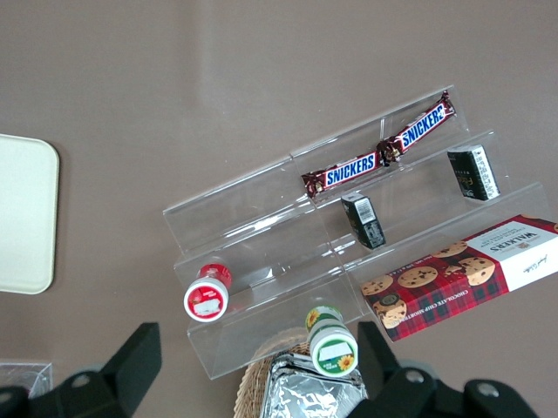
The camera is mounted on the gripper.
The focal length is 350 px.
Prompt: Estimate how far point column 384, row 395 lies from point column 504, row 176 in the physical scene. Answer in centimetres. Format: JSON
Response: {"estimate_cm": 59.9}

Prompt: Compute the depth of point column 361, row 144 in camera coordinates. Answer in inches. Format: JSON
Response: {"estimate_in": 22.7}

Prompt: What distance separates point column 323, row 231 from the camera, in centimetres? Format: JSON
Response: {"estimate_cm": 59.4}

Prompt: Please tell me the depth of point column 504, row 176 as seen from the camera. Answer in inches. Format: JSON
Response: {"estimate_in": 22.7}

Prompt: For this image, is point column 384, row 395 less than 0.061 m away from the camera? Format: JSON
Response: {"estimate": false}

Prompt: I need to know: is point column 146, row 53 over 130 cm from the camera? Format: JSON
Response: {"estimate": false}

